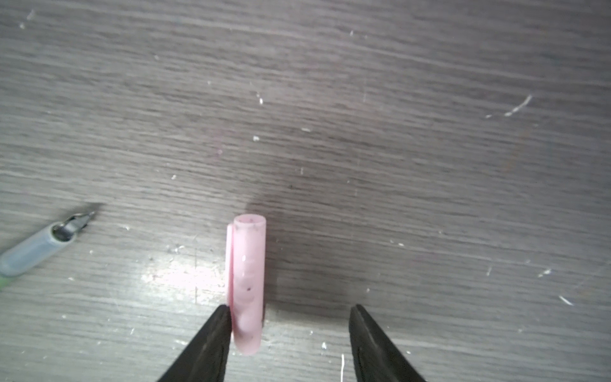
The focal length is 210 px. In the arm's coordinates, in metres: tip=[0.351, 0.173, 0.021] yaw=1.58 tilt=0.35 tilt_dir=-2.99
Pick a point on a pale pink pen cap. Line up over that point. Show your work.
Pale pink pen cap: pixel (245, 255)
Where the gripper would land: (290, 303)
Offset right in the image ≈ -0.018 m
Offset up in the image ≈ 0.027 m
Image right, in the arm's axes = (cos(yaw), sin(yaw)) = (cos(1.58), sin(1.58)) = (-0.009, 1.000)
Image up, in the arm's axes = (-sin(yaw), cos(yaw)) = (-1.000, -0.009)
Move = offset right · image right + offset up · image up = -0.018 · (-0.009, 1.000) + 0.027 · (-1.000, -0.009) = (-0.027, -0.018) m
New position = tip + move = (0.351, 0.173) + (-0.027, -0.018) = (0.324, 0.155) m
Distance to move = √((-0.027)² + (-0.018)²) = 0.032 m
Already lined up (within 0.02 m)? 0.032 ≥ 0.02, so no
